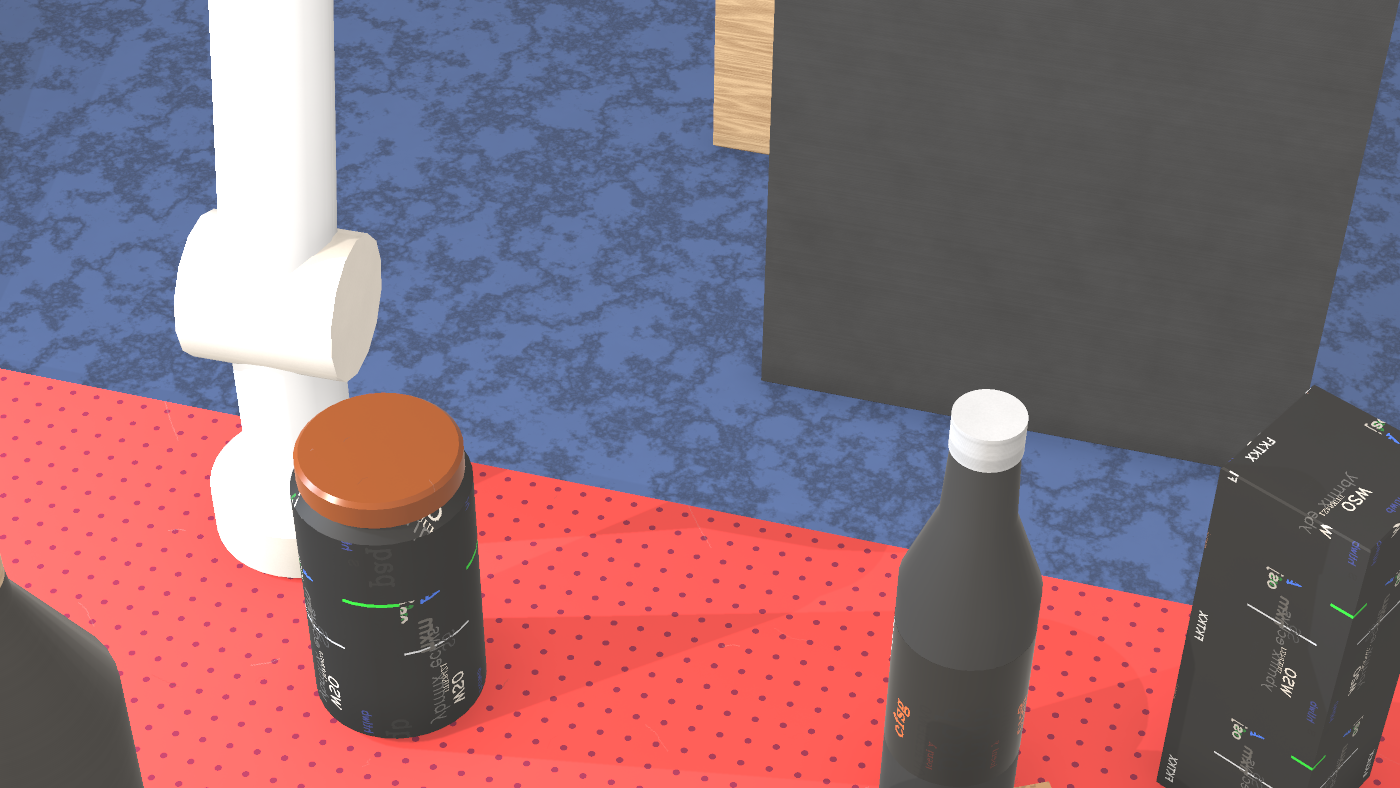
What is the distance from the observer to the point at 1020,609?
1.03 meters

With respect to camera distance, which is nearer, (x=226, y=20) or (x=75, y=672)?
(x=75, y=672)

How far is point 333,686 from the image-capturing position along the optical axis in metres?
1.15

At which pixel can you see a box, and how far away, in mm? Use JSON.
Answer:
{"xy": [1294, 609], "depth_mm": 1028}

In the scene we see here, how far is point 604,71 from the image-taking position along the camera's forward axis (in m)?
3.07

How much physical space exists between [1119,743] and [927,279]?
136.9 centimetres

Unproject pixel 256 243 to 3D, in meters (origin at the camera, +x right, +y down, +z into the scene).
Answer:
(-0.198, -0.067, 1.129)

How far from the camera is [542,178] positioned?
9.563 ft

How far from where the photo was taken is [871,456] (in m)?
2.58

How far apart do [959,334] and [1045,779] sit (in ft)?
4.64

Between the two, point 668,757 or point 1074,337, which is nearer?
point 668,757

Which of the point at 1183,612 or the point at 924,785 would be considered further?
the point at 1183,612

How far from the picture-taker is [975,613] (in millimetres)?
1026

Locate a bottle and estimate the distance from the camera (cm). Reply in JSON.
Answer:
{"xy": [966, 614], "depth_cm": 102.6}

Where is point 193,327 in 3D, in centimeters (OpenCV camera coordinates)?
(-23.0, -3.0, 114.9)

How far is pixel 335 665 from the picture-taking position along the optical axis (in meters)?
1.13

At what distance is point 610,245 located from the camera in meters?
2.83

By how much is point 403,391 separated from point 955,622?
1668mm

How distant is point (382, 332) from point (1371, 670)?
1769 mm
